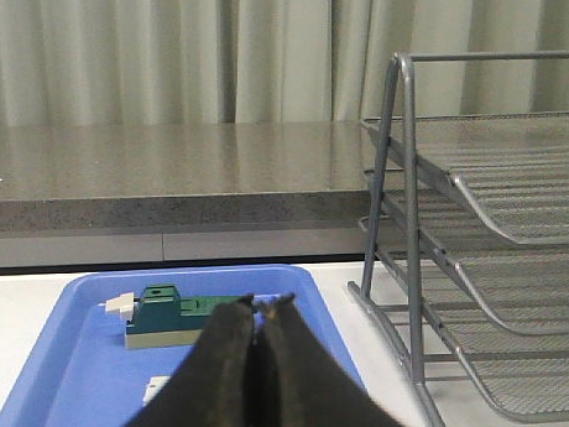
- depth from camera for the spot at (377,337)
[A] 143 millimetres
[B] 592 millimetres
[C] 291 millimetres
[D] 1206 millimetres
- [B] 592 millimetres
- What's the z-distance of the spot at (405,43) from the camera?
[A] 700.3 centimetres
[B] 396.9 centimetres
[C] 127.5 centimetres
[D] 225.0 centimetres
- [C] 127.5 centimetres
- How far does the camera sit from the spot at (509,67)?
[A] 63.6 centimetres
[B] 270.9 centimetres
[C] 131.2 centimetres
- [C] 131.2 centimetres
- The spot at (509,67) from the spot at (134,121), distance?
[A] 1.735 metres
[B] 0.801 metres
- [B] 0.801 metres
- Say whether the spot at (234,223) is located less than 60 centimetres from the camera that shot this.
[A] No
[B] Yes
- [A] No
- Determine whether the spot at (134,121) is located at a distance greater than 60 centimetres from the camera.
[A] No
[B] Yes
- [B] Yes
